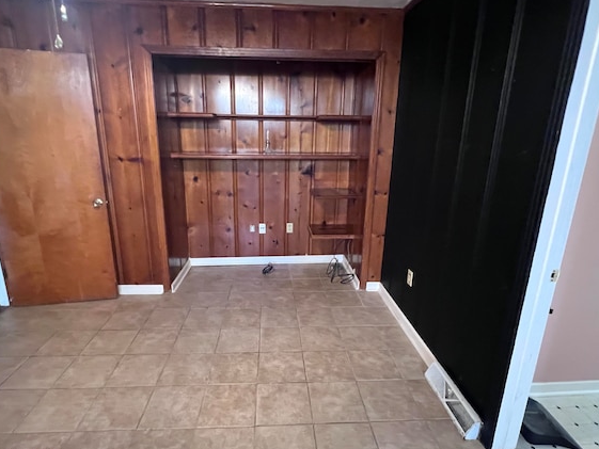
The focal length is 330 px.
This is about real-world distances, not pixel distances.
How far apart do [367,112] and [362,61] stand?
415 millimetres

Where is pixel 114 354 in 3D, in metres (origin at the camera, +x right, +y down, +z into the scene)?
(-1.24, 0.87, 2.17)

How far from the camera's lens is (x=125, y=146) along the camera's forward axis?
270cm

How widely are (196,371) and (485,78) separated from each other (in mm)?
2282

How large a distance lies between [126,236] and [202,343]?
4.14 feet

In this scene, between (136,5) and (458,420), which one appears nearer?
(458,420)

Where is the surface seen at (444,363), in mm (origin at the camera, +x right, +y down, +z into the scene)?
(858, 820, 1958)

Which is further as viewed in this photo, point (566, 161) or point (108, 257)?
point (108, 257)

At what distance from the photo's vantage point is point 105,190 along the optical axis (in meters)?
2.69

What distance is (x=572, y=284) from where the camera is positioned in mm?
1745

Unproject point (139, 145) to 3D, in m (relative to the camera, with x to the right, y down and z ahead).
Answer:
(-1.33, -0.66, 2.71)

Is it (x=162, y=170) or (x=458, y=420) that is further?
(x=162, y=170)

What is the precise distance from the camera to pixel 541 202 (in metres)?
1.26

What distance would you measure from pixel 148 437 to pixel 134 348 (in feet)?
2.67

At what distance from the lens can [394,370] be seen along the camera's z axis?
2095mm

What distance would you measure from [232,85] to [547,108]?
2.73m

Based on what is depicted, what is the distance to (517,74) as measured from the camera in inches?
54.9

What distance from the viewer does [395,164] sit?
2.78 meters

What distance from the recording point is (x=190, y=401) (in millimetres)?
1799

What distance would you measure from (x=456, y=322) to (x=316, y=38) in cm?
228

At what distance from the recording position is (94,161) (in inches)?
101

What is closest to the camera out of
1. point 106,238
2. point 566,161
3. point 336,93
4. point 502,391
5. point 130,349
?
point 566,161

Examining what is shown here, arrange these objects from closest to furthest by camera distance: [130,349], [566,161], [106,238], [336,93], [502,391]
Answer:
[566,161] < [502,391] < [130,349] < [106,238] < [336,93]
